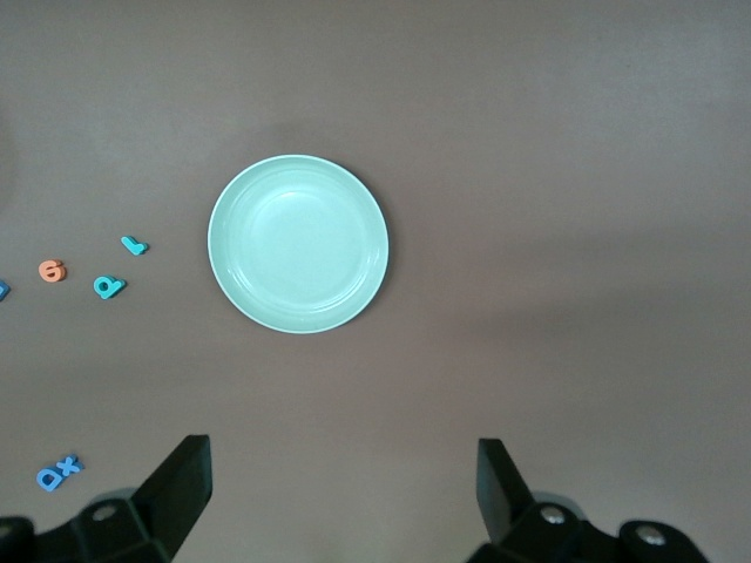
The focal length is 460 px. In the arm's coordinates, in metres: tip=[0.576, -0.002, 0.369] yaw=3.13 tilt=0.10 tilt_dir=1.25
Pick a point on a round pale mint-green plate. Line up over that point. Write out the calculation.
Round pale mint-green plate: pixel (298, 237)
Spot straight below the gripper: (375, 269)
Error right in the picture: about -0.086 m
Error up in the picture: about 0.036 m
Picture right, in the arm's axes = (cos(yaw), sin(yaw)) = (cos(3.13), sin(3.13)) = (-1.000, 0.012)
Picture up, in the arm's axes = (-sin(yaw), cos(yaw)) = (-0.012, -1.000)
Move = error right * picture right + error up * picture up = -0.086 * (-1.000, 0.012) + 0.036 * (-0.012, -1.000) = (0.086, -0.037) m
Target = tip + move = (0.576, -0.002) + (0.086, -0.037) = (0.662, -0.039) m
Distance to move = sqrt(0.086^2 + (-0.037)^2) = 0.094 m
Lined up already (within 0.02 m)? 0.094 >= 0.02, so no
